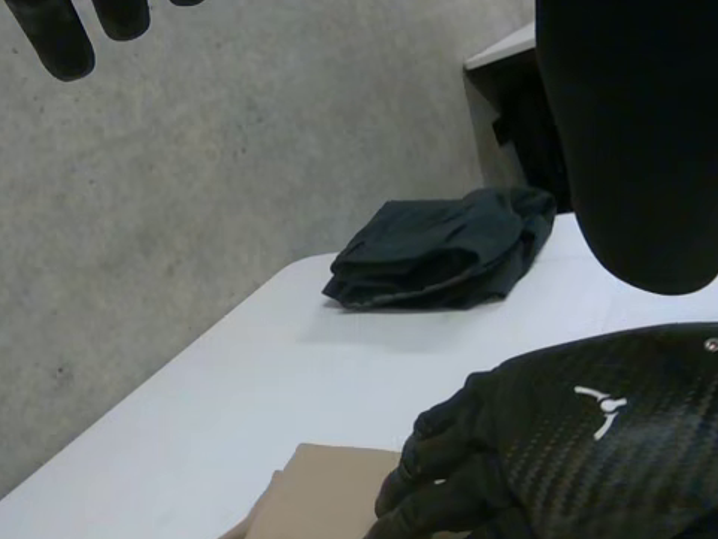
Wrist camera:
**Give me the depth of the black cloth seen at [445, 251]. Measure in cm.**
It's roughly 59.6 cm from the lens.

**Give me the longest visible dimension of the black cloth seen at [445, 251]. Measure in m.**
It's about 0.233 m long.

